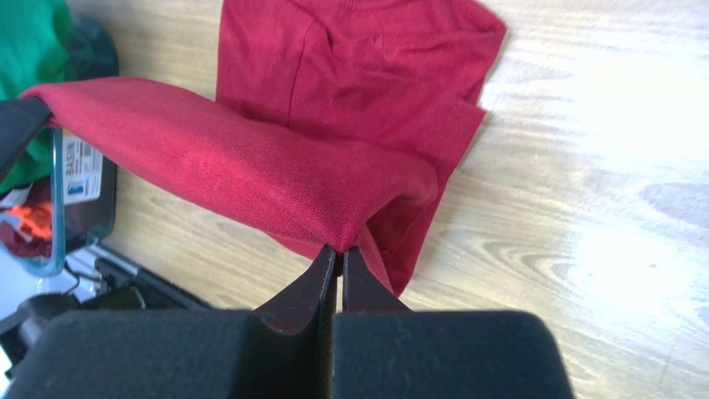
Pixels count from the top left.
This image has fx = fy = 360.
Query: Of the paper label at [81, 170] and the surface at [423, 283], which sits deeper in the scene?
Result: The paper label at [81, 170]
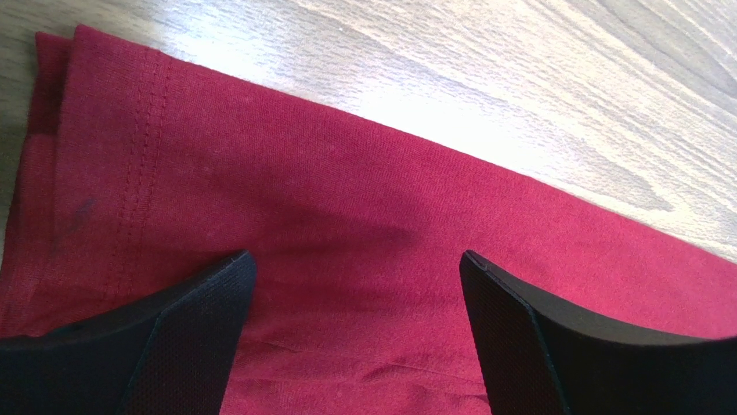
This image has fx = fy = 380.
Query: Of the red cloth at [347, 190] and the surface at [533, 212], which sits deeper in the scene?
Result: The surface at [533, 212]
